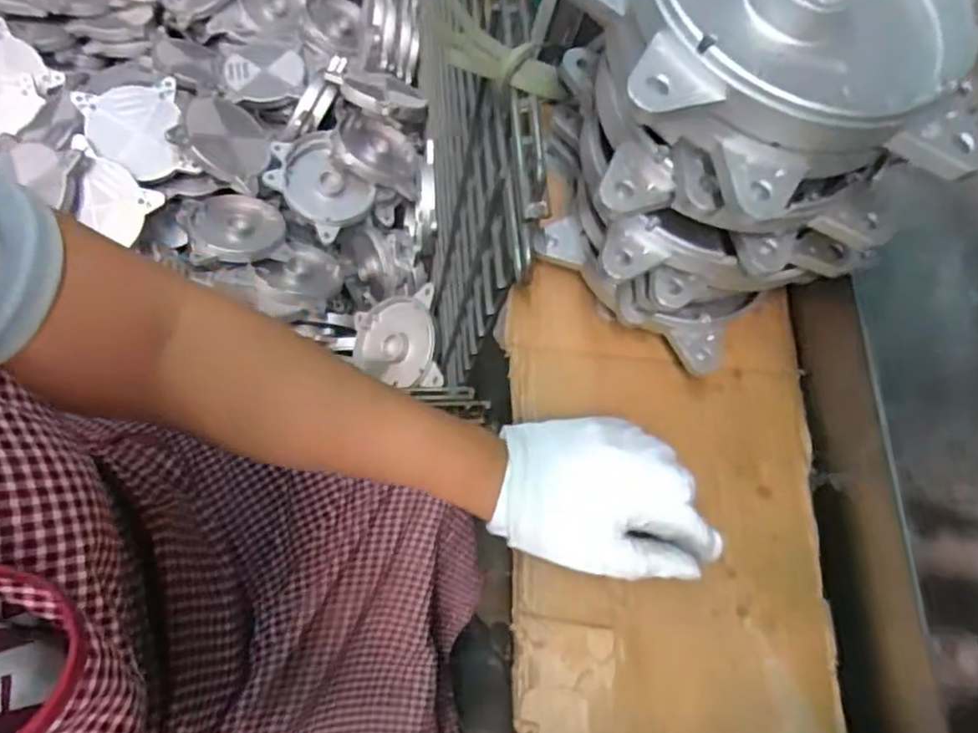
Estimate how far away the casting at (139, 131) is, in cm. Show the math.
Endpoints: (130, 84), (148, 185)
True size ~ 14.8 cm
Size in pixels = sqrt((148 - 130)**2 + (185 - 84)**2) = 103 px
Focal length ~ 640 px
Distance = focal length * true size / size in pixels = 640 * 14.8 / 103 = 92.0 cm
